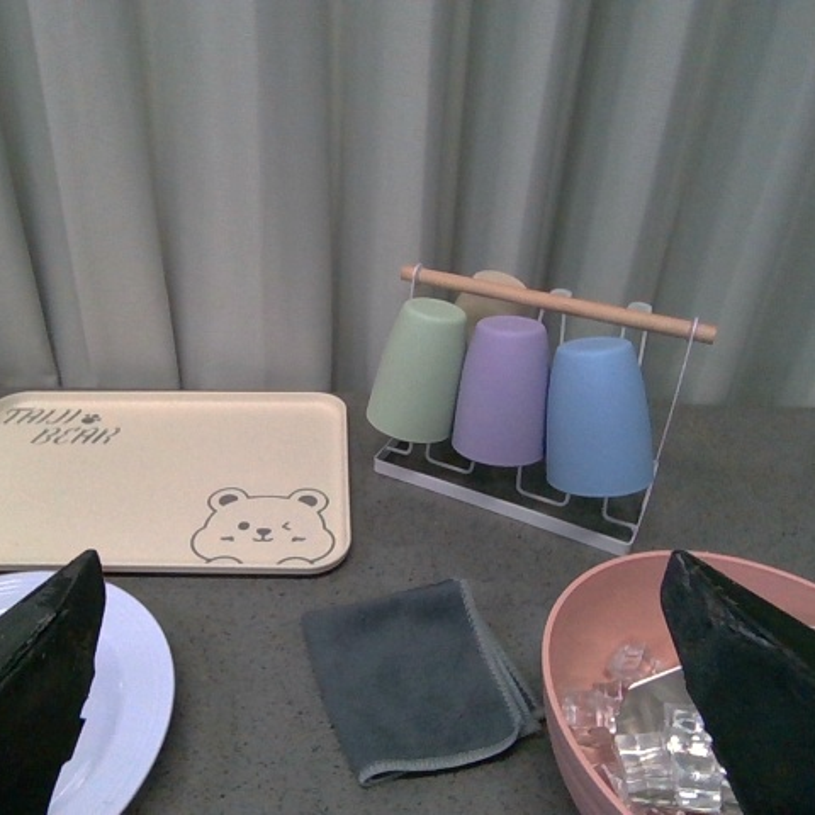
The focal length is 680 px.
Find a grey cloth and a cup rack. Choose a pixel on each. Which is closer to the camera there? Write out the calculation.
Grey cloth: pixel (423, 691), depth ~ 41.9 cm
Cup rack: pixel (518, 493), depth ~ 59.6 cm
Depths: 41.9 < 59.6
Answer: grey cloth
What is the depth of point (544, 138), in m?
0.645
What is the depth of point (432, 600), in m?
0.478
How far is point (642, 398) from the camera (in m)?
0.504
